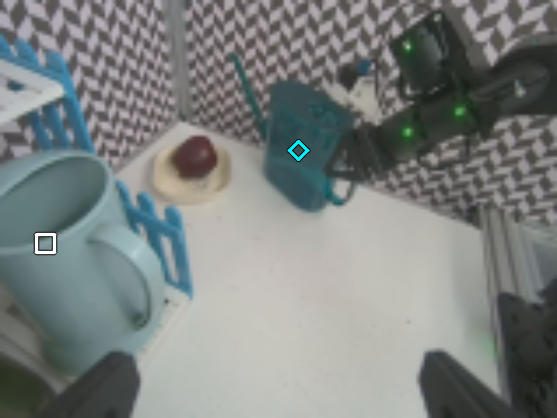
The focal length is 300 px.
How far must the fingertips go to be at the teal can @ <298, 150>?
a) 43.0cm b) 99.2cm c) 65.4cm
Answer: a) 43.0cm
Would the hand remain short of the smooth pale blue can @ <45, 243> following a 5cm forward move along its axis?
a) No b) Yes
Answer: b) Yes
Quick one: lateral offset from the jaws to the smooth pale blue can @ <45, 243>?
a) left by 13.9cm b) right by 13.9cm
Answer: a) left by 13.9cm
